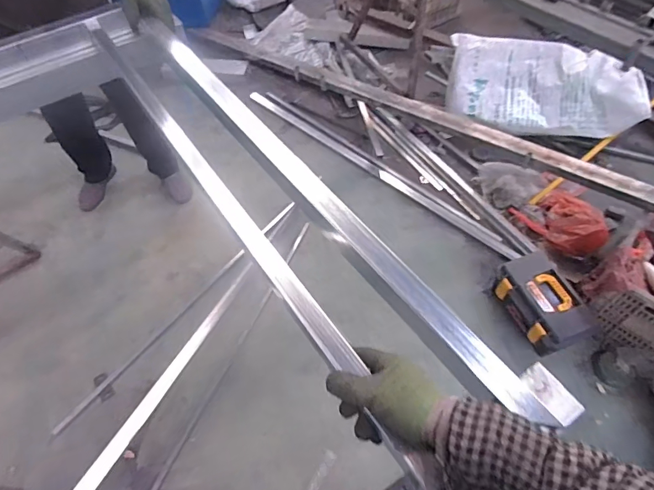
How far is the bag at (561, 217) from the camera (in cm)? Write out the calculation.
Endpoints: (508, 209), (608, 237)
Real size ≈ 40.7 cm
Size in pixels = √((608 − 508)² + (237 − 209)²) = 104 px
Focal length ≈ 440 px
Depth = focal length × real size / size in pixels = 440 × 40.7 / 104 = 172.2 cm
